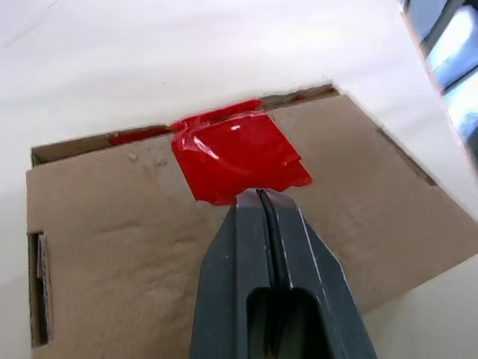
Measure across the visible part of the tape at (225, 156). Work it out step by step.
True span ~ 4.7 cm
Edge pixels: (181, 169), (288, 140)
Span in the image = sqrt((288 - 181)**2 + (169 - 140)**2) = 111 px
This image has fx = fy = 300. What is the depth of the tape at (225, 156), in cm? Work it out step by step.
Depth = focal length * true span / span in the image = 300 * 4.7 / 111 = 12.7 cm
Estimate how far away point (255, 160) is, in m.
0.12
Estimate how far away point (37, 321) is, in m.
0.08
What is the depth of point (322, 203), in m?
0.11
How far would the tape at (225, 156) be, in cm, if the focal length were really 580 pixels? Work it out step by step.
Depth = focal length * true span / span in the image = 580 * 4.7 / 111 = 24.6 cm
